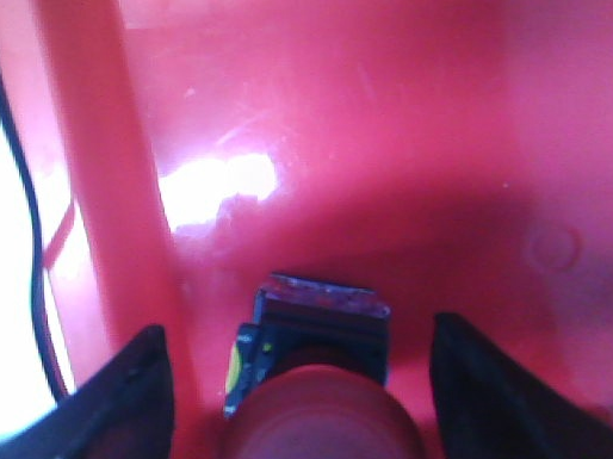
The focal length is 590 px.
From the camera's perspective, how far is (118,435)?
8.5 centimetres

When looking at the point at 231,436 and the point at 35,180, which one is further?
the point at 35,180

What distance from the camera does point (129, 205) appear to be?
16.4 centimetres

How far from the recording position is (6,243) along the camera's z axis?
0.18m

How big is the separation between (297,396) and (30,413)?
122 mm

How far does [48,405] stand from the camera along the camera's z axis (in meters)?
0.19

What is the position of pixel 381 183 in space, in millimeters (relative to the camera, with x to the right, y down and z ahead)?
(22, -14, 173)

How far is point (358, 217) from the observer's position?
175 mm

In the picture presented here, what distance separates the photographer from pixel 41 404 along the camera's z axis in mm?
186

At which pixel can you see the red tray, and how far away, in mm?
(397, 112), 170 mm

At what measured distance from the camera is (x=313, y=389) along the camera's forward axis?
10.4 centimetres

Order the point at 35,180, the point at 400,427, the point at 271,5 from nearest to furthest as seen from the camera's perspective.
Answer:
the point at 400,427
the point at 35,180
the point at 271,5

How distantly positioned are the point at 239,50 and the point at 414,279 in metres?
0.09

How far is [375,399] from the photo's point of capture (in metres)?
0.10

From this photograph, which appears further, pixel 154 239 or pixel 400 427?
pixel 154 239

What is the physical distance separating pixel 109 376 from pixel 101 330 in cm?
6.4

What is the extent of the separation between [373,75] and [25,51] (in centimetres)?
9.1

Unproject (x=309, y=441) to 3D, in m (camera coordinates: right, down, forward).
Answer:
(0.000, 0.036, 0.102)
